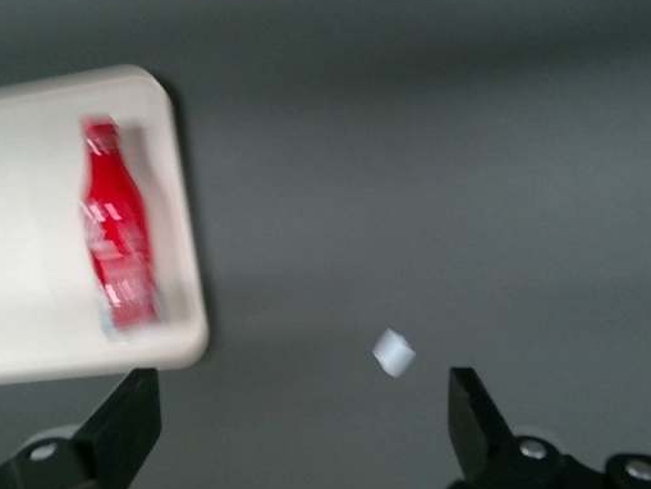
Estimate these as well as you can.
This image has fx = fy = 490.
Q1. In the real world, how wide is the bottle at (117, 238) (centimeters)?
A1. Approximately 5.1 centimeters

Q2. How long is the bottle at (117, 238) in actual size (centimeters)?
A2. Approximately 19.1 centimeters

